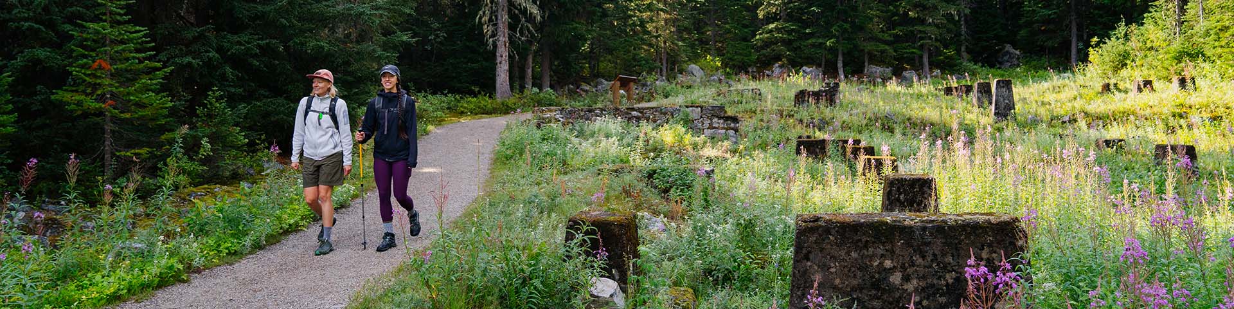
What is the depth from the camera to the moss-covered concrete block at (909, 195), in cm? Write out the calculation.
Edge pixels: (882, 193), (937, 193)
True span across the line of sight ≈ 38.9 cm
Span in pixels = 937 - 882 = 55 px
Focal length ≈ 600 px
Distance = focal length · true span / span in pixels = 600 · 38.9 / 55 = 424.4 cm
